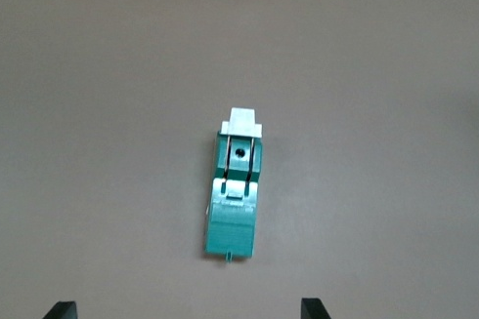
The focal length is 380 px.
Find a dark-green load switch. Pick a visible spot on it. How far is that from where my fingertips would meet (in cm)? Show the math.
Where the fingertips would meet: at (191, 308), depth ~ 16.4 cm
Dark-green load switch: at (233, 209), depth ~ 34.2 cm
Ahead = object depth - fingertip depth = 34.2 - 16.4 = 17.8 cm
Right of the fingertips ~ 2.6 cm
Down from the fingertips ~ -2.2 cm
Total distance = sqrt(ahead**2 + right**2 + down**2) = sqrt(17.8**2 + 2.6**2 + (-2.2)**2) = 18.1 cm
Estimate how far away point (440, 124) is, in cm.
41.9
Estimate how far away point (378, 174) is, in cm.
39.7
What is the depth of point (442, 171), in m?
0.404
